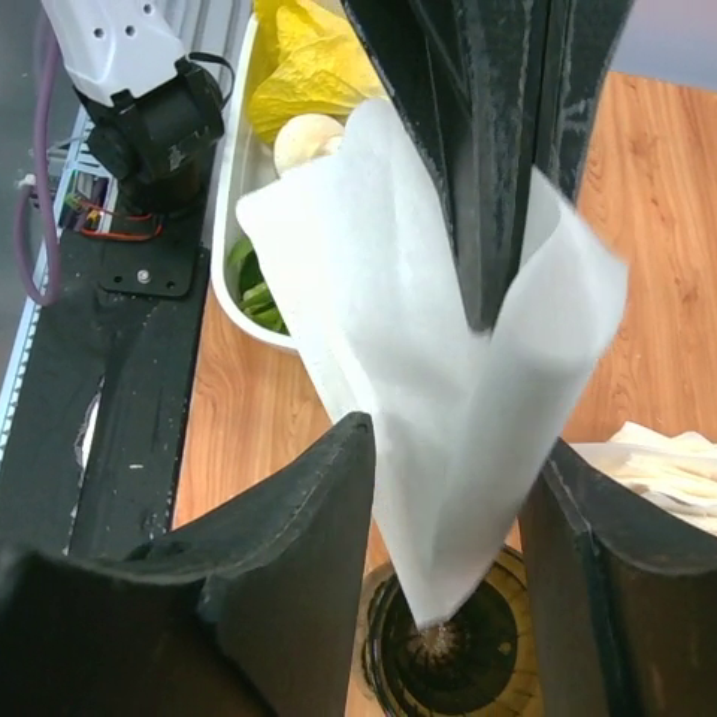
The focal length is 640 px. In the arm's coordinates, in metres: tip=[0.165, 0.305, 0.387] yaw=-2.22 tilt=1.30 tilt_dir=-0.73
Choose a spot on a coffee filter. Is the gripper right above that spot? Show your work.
Coffee filter: pixel (421, 345)
Where the gripper would land: (423, 432)
Gap right in the picture ≈ -0.007 m
Gap up in the picture ≈ 0.010 m
Picture right, in the arm's axes = (cos(yaw), sin(yaw)) = (cos(-2.22), sin(-2.22)) = (-0.605, -0.797)
Picture up, in the arm's axes = (-sin(yaw), cos(yaw)) = (0.797, -0.605)
Move = gap right · picture right + gap up · picture up = -0.007 · (-0.605, -0.797) + 0.010 · (0.797, -0.605) = (0.012, 0.000) m
New position = tip + move = (0.165, 0.305) + (0.012, 0.000) = (0.177, 0.305) m
Distance to move = √(0.012² + 0.000²) = 0.012 m
Lined up (within 0.02 m)? 0.012 < 0.02, so yes
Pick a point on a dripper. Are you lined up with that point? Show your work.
Dripper: pixel (457, 672)
Where the gripper would land: (423, 432)
Gap right in the picture ≈ 0.084 m
Gap up in the picture ≈ -0.064 m
Picture right, in the arm's axes = (cos(yaw), sin(yaw)) = (cos(-2.22), sin(-2.22)) = (-0.605, -0.797)
Picture up, in the arm's axes = (-sin(yaw), cos(yaw)) = (0.797, -0.605)
Move = gap right · picture right + gap up · picture up = 0.084 · (-0.605, -0.797) + (-0.064) · (0.797, -0.605) = (-0.102, -0.028) m
New position = tip + move = (0.165, 0.305) + (-0.102, -0.028) = (0.063, 0.277) m
Distance to move = √((-0.102)² + (-0.028)²) = 0.106 m
Lined up (within 0.02 m)? 0.106 ≥ 0.02, so no
